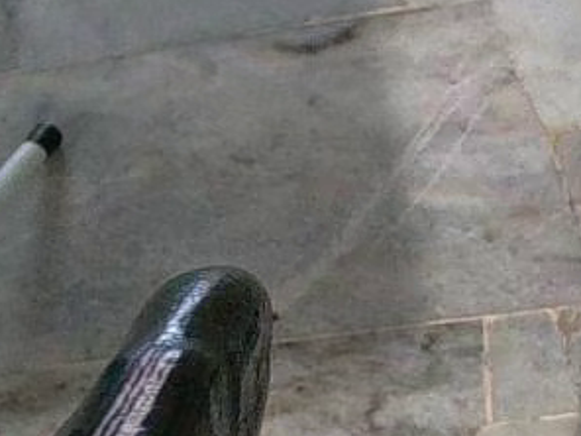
Q1. How far off is the surface at (303, 315) from whoever took this picture? Tell me briefly.
A1. The distance between the lens and the surface at (303, 315) is 70.7 centimeters.

Q2. please estimate depth for the surface at (481, 14)
Tell me briefly.
A2. In camera coordinates, the surface at (481, 14) has a depth of 75.6 centimeters.

Q3. What's the distance from my viewpoint to the surface at (405, 171)? Tell me briefly.
A3. Looking through the camera, the surface at (405, 171) is about 72.5 centimeters away.

Q4. So how far away from us is the surface at (556, 268) in this picture? Tell me briefly.
A4. The distance between the lens and the surface at (556, 268) is 65.9 centimeters.

Q5. Please give distance of the surface at (487, 26) from the surface at (405, 171). Tell me briefly.
A5. Taking depth into account, the surface at (487, 26) and the surface at (405, 171) are 16.6 centimeters apart.

